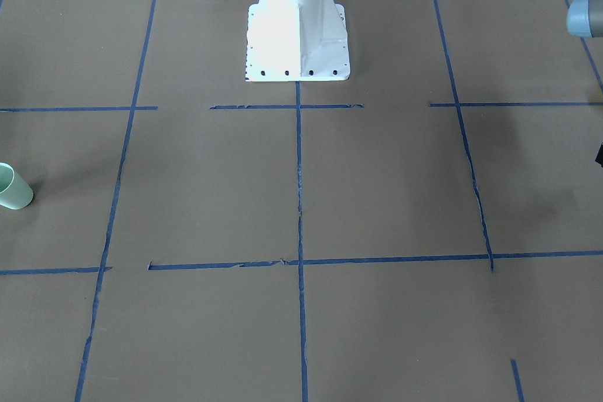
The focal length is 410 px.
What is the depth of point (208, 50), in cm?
106.2
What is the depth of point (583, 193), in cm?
93.1
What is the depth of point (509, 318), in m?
0.808
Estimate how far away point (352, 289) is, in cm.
81.8
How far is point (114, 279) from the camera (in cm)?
80.6
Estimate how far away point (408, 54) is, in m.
1.083
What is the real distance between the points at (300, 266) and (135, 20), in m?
0.814
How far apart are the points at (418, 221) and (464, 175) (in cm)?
16.7
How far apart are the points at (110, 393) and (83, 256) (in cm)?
27.5
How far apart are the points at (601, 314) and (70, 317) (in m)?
1.042
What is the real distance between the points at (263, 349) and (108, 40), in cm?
89.1
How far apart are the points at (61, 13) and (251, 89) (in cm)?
56.9
